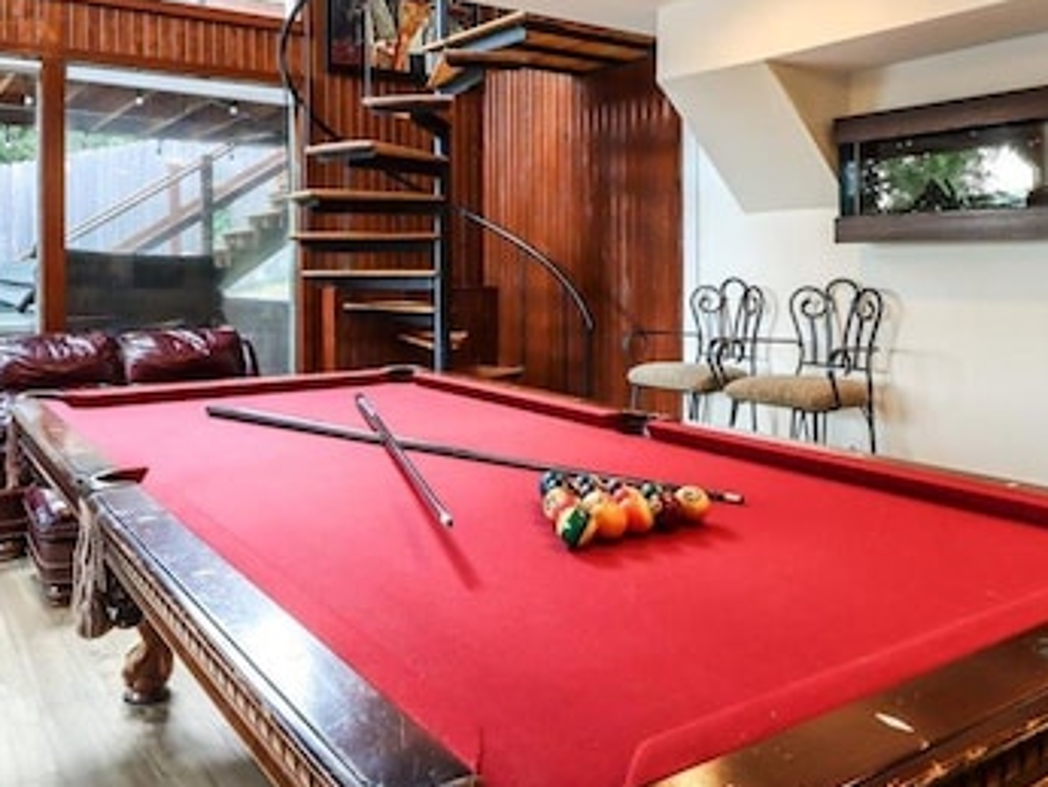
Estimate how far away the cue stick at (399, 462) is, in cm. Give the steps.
Endpoints: (355, 396), (453, 527)
True size ≈ 35.2 cm
Apparent size = √((453 − 355)² + (527 − 396)²) = 164 px
Focal length ≈ 910 px
Distance = focal length × true size / apparent size = 910 × 35.2 / 164 = 195.3 cm
